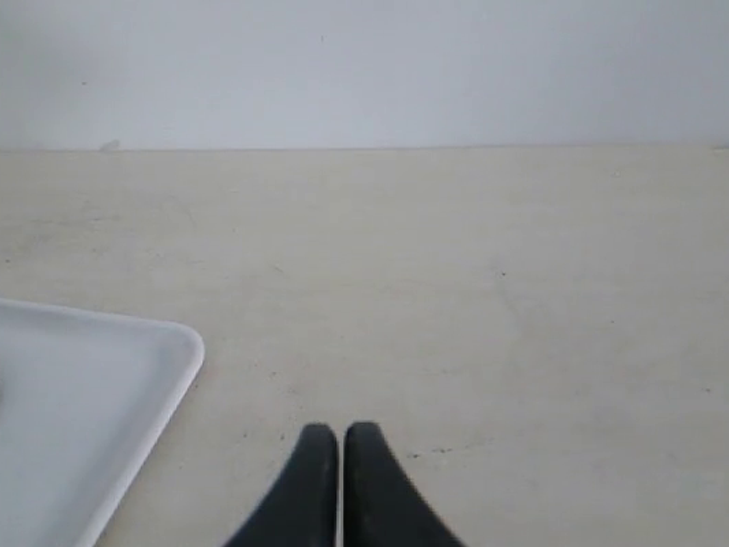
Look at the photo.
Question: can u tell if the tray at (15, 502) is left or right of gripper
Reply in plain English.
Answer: Left for the tray at (15, 502).

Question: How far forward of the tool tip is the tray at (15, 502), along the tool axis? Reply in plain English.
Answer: 169mm.

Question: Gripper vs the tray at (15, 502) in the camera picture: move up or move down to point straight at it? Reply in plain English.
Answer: In the picture, down.

